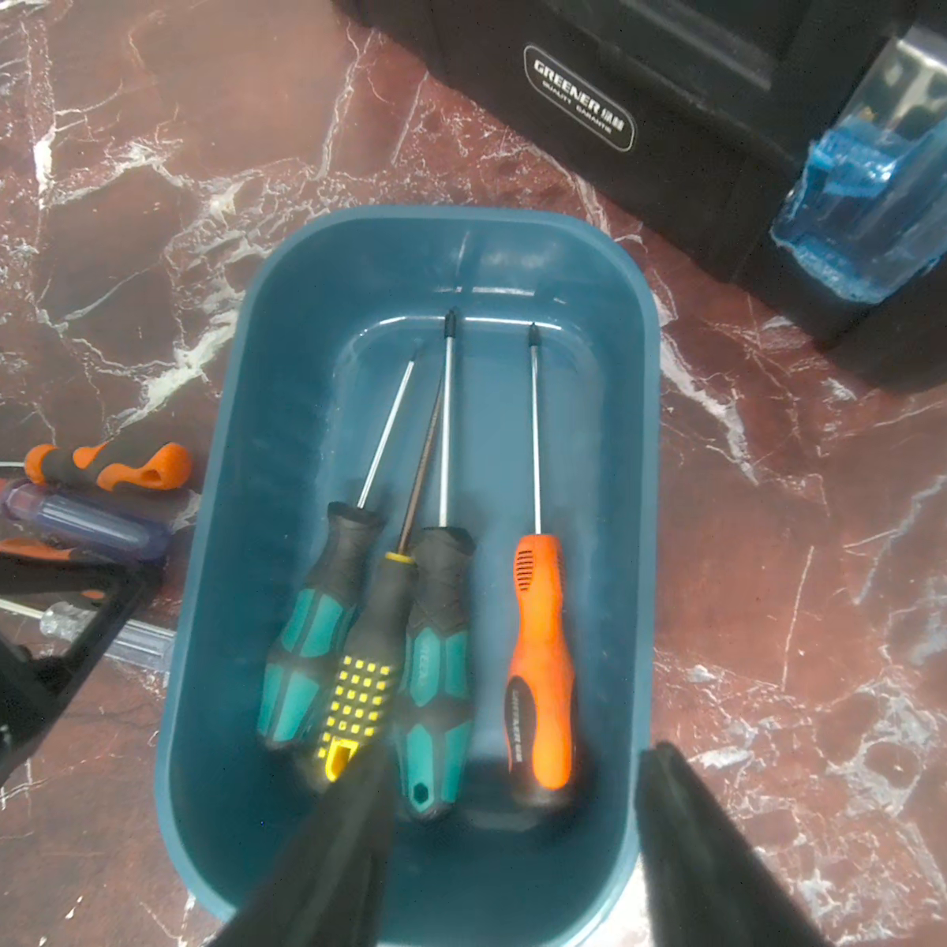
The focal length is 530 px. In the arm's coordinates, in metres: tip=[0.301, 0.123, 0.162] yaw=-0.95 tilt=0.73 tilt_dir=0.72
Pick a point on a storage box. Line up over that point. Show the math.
Storage box: at (228, 573)
Where the gripper would land: (541, 688)
Error right in the image ~ -0.121 m
Error up in the image ~ 0.039 m
Image right, in the arm's axes = (cos(yaw), sin(yaw)) = (cos(-0.95), sin(-0.95)) = (0.582, -0.813)
Image up, in the arm's axes = (-sin(yaw), cos(yaw)) = (0.813, 0.582)
Move = error right * image right + error up * image up = -0.121 * (0.582, -0.813) + 0.039 * (0.813, 0.582) = (-0.039, 0.121) m
Target = tip + move = (0.301, 0.123) + (-0.039, 0.121) = (0.262, 0.244) m
Length of the move = sqrt((-0.039)**2 + 0.121**2) = 0.127 m
Already lined up (within 0.02 m)? 0.127 >= 0.02, so no
